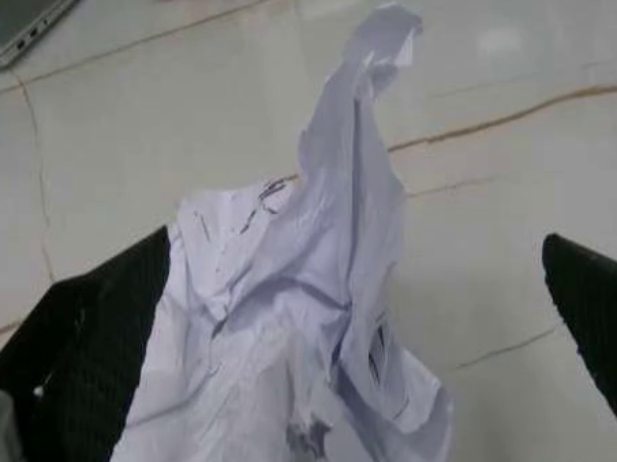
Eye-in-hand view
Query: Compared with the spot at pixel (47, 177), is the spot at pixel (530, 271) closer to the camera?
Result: yes
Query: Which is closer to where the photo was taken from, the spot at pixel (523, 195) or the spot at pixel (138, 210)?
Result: the spot at pixel (523, 195)
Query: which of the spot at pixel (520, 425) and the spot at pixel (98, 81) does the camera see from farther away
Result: the spot at pixel (98, 81)
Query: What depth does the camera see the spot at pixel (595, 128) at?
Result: 21.8 centimeters
